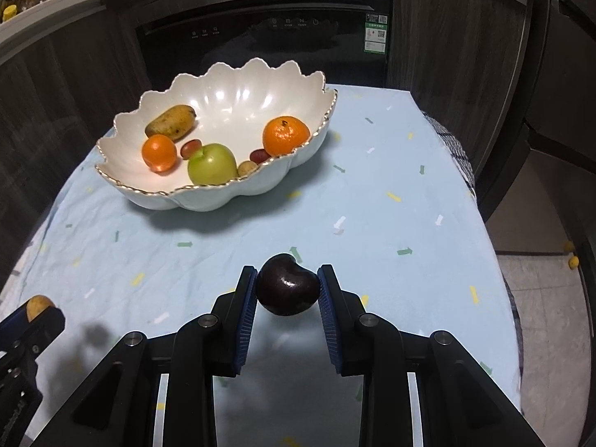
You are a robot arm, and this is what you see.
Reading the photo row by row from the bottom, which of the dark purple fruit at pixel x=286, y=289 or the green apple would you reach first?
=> the dark purple fruit
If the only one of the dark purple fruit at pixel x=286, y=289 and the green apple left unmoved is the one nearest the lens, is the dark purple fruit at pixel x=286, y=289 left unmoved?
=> yes
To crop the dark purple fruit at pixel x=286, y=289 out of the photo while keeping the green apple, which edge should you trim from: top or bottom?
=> bottom
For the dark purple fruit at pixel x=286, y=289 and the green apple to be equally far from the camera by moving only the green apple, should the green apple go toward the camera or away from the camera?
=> toward the camera
